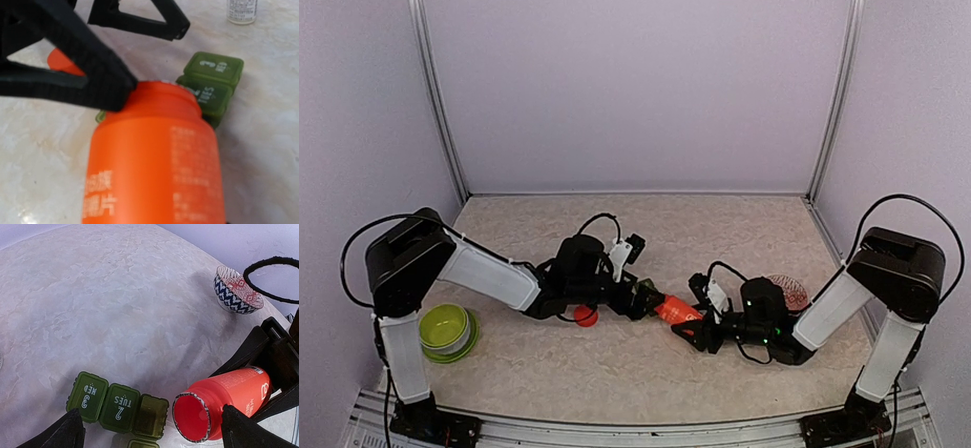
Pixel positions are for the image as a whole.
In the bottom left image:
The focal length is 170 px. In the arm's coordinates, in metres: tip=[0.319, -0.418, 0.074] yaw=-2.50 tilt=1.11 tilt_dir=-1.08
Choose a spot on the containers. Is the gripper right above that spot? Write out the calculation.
Containers: at (117, 403)
Spot straight below the gripper: (137, 424)
Offset right in the image ≈ -0.019 m
Offset up in the image ≈ 0.017 m
Image right, in the arm's axes = (cos(yaw), sin(yaw)) = (cos(-2.50), sin(-2.50)) = (-0.801, -0.598)
Image up, in the arm's axes = (-sin(yaw), cos(yaw)) = (0.598, -0.801)
Move = offset right × image right + offset up × image up = -0.019 × (-0.801, -0.598) + 0.017 × (0.598, -0.801) = (0.025, -0.002) m
Goal = tip + move = (0.319, -0.418) + (0.025, -0.002) = (0.344, -0.420) m
Length of the move = √(0.025² + (-0.002)²) = 0.025 m
Lined up (within 0.02 m)? 0.025 ≥ 0.02, so no
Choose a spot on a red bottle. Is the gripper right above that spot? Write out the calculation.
Red bottle: at (219, 403)
Spot straight below the gripper: (137, 424)
Offset right in the image ≈ 0.044 m
Offset up in the image ≈ 0.006 m
Image right, in the arm's axes = (cos(yaw), sin(yaw)) = (cos(-2.50), sin(-2.50)) = (-0.801, -0.598)
Image up, in the arm's axes = (-sin(yaw), cos(yaw)) = (0.598, -0.801)
Move = offset right × image right + offset up × image up = 0.044 × (-0.801, -0.598) + 0.006 × (0.598, -0.801) = (-0.032, -0.031) m
Goal = tip + move = (0.319, -0.418) + (-0.032, -0.031) = (0.287, -0.449) m
Length of the move = √((-0.032)² + (-0.031)²) = 0.045 m
Lined up (within 0.02 m)? 0.045 ≥ 0.02, so no
